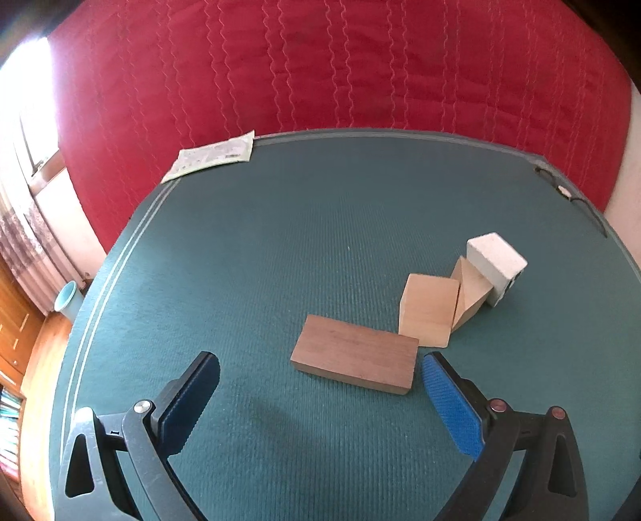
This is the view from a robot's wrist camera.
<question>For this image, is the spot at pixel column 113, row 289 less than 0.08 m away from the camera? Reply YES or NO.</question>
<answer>NO</answer>
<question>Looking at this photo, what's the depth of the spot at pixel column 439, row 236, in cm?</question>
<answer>18.4</answer>
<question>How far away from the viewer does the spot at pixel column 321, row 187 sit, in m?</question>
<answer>0.237</answer>
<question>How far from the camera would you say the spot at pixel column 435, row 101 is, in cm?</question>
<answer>32.1</answer>
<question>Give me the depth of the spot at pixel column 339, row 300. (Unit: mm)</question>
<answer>152</answer>
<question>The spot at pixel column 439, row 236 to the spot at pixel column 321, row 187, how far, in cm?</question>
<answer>12.4</answer>
